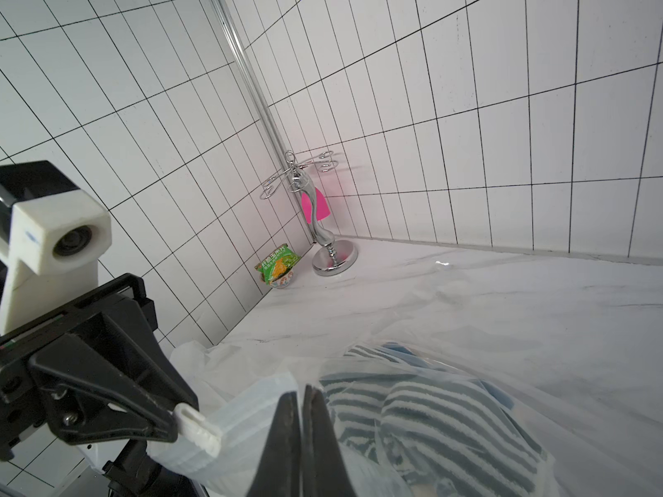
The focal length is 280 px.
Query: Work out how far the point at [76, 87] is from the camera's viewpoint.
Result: 551 mm
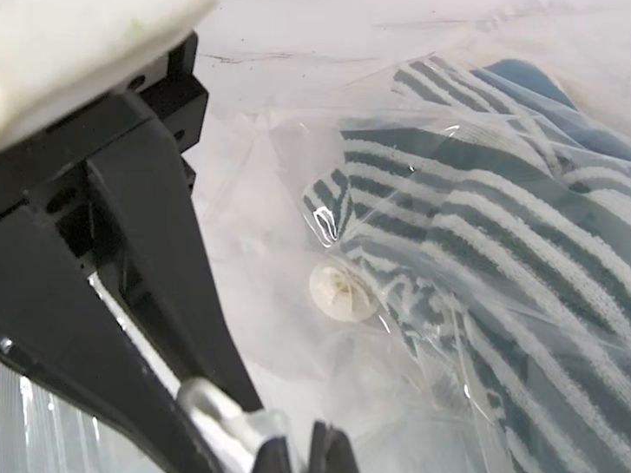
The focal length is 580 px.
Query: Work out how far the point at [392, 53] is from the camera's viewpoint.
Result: 585 mm
